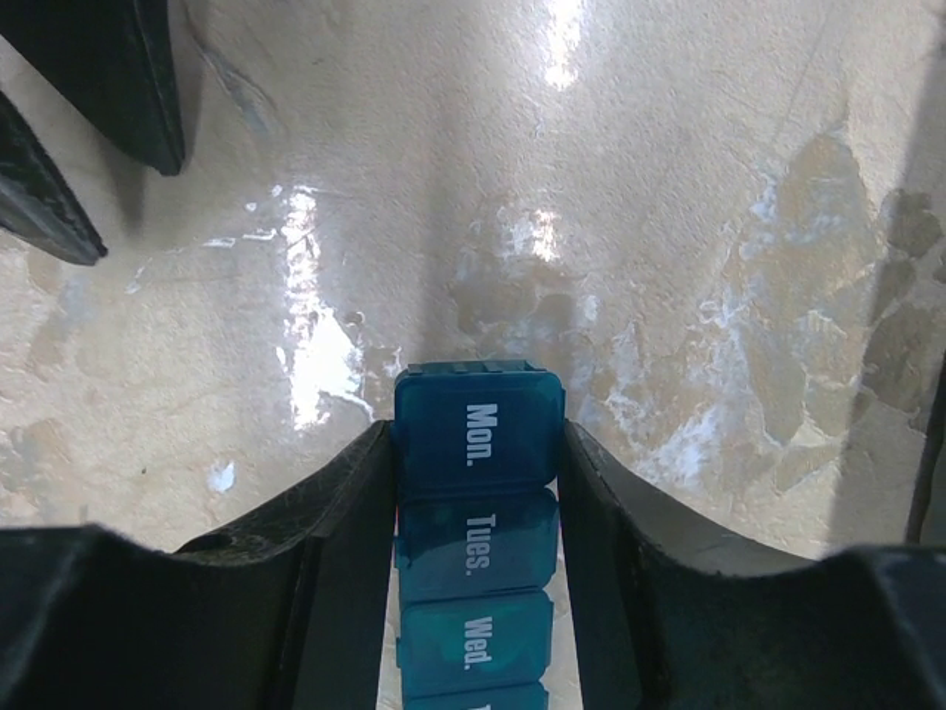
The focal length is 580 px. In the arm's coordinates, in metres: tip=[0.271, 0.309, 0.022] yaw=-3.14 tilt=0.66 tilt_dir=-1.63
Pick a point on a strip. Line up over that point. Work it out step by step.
Strip: pixel (476, 521)
Where the gripper would land: (479, 433)
Offset right in the image ≈ -0.001 m
Offset up in the image ≈ -0.016 m
Image right, in the arm's axes = (cos(yaw), sin(yaw)) = (cos(-3.14), sin(-3.14)) = (-1.000, -0.002)
Image up, in the arm's axes = (-sin(yaw), cos(yaw)) = (0.002, -1.000)
Move = offset right · image right + offset up · image up = -0.001 · (-1.000, -0.002) + (-0.016) · (0.002, -1.000) = (0.001, 0.016) m
New position = tip + move = (0.271, 0.309) + (0.001, 0.016) = (0.272, 0.325) m
Length of the move = √(0.001² + 0.016²) = 0.016 m
Lined up to begin with (within 0.02 m)? 0.016 < 0.02, so yes
